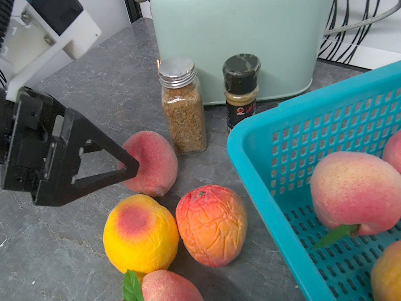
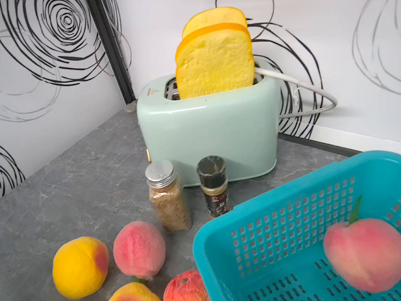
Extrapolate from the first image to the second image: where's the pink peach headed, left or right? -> left
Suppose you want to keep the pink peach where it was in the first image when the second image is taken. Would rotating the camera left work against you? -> no
